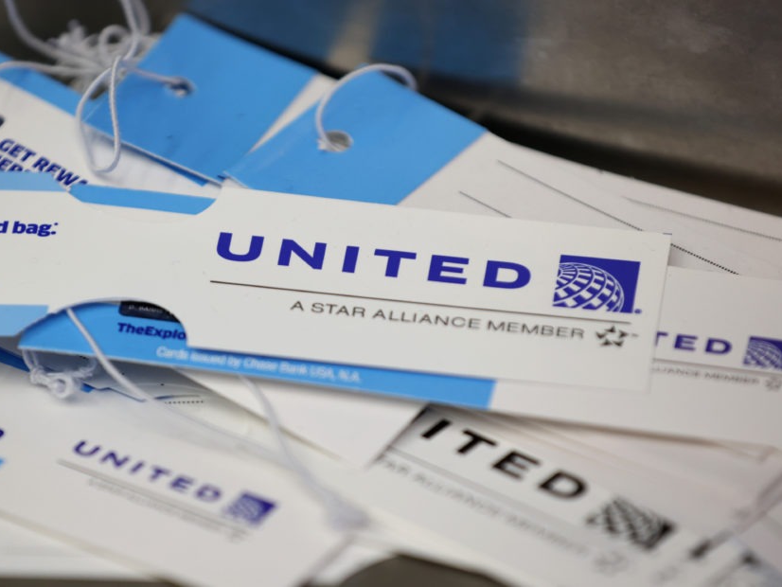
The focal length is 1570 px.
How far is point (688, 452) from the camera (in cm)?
28.5
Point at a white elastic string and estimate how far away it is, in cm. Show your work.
Position in the image: (282, 457)
Opposite edges: (66, 313), (366, 518)
Size in pixels = √((366 − 66)² + (518 − 313)²) = 363 px
Actual size ≈ 6.5 cm
Distance = focal length × actual size ÷ size in pixels = 1570 × 6.5 ÷ 363 = 28.1 cm
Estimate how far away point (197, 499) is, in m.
0.284
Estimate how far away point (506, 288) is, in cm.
29.2
